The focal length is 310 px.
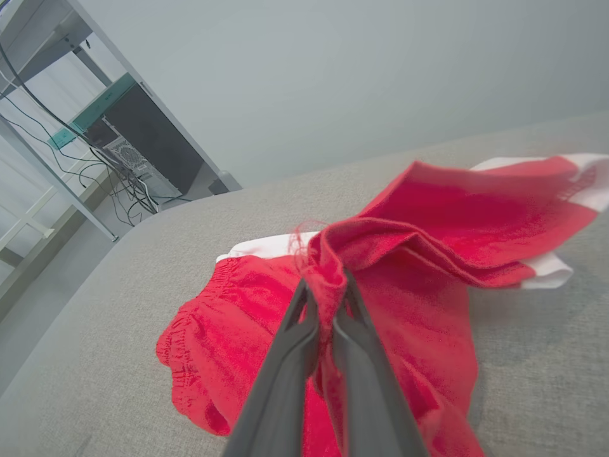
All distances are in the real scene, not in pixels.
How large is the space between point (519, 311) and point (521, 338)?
1.5 centimetres

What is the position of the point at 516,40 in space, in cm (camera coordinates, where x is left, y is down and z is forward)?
(-30.7, -27.4, 44.9)

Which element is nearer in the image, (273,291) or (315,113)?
(273,291)

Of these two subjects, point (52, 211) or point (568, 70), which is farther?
point (52, 211)

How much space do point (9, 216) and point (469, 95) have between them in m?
2.165

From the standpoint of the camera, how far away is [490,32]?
1.487 feet

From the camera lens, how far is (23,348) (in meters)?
1.209

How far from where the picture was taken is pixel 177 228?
0.482 meters

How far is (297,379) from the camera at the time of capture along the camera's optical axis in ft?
0.210

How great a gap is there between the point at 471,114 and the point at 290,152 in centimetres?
38.9

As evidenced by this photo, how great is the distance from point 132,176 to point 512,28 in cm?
134.8

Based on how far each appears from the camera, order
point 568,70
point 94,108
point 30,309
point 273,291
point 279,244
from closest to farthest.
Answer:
1. point 273,291
2. point 279,244
3. point 568,70
4. point 94,108
5. point 30,309

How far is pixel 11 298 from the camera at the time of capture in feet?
5.095

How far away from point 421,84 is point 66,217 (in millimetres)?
1993

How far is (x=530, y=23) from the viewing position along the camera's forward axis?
1.403ft

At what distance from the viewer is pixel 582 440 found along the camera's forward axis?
0.371 feet

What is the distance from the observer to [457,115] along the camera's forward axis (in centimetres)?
56.0

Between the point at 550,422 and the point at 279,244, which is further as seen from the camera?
the point at 279,244

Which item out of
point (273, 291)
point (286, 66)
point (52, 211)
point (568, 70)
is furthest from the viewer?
point (52, 211)

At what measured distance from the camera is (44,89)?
6.203ft

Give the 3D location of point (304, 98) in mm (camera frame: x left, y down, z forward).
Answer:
(1, -254, 637)

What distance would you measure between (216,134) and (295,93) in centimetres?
25.5

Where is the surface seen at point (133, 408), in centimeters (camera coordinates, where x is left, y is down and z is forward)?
(14.6, 15.3, 25.9)
